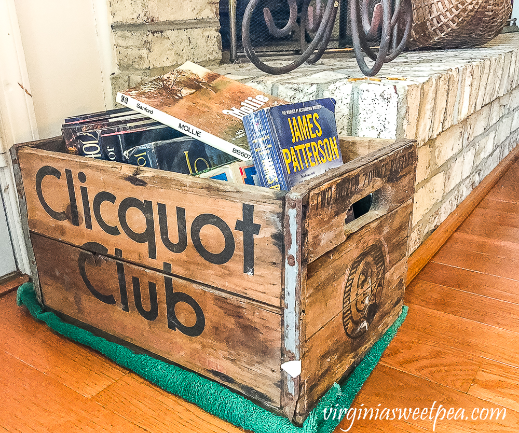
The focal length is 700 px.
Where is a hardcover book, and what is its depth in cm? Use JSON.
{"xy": [200, 105], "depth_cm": 97.5}
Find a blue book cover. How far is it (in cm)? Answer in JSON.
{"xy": [294, 141], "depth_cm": 88.0}
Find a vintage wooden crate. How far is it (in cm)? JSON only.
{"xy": [223, 265], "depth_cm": 83.3}
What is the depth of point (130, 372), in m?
0.943
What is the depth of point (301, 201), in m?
0.754
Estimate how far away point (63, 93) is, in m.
1.160
